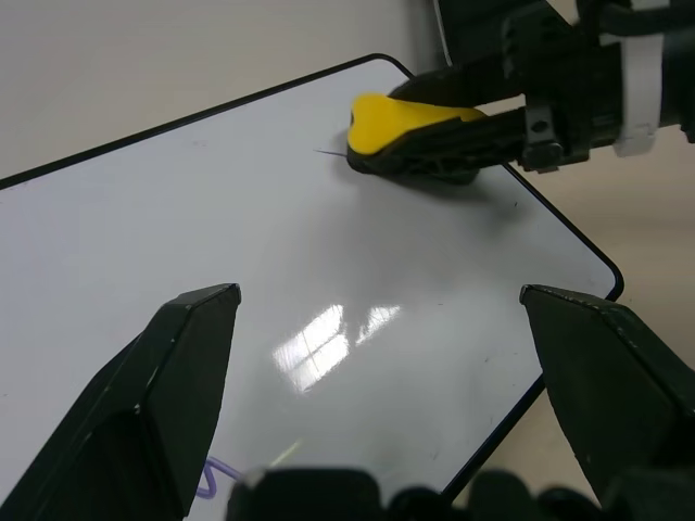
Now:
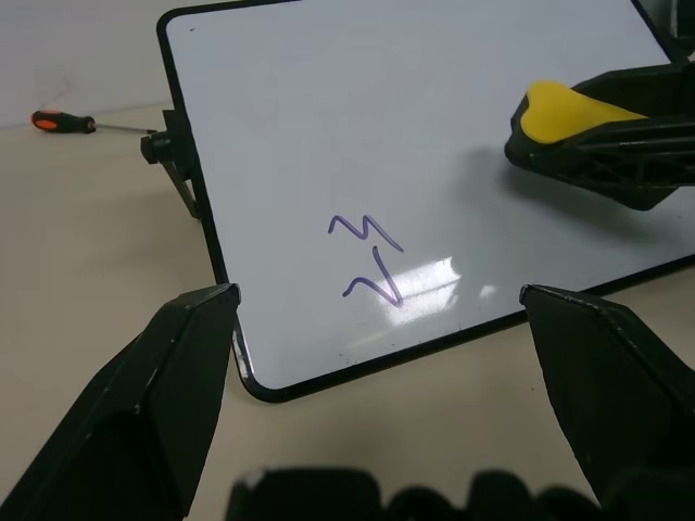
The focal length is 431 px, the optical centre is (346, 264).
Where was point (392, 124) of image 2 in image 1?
hidden
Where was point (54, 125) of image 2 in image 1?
out of view
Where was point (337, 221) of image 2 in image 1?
hidden
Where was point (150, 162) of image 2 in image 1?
out of view
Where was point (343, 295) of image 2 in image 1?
out of view
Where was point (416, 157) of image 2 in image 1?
[252, 337]
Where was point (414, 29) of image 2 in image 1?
[206, 171]
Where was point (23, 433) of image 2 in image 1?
out of view
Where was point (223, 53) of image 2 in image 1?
out of view
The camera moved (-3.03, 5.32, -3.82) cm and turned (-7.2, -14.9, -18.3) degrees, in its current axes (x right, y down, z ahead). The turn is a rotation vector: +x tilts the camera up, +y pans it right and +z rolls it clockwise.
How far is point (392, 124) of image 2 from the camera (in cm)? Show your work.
Same point in image 1: hidden, so can't triangulate
Depth by eye ~ 21.1 cm
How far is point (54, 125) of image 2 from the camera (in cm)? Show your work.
Same point in image 1: out of view, so can't triangulate
Depth by eye ~ 41.7 cm
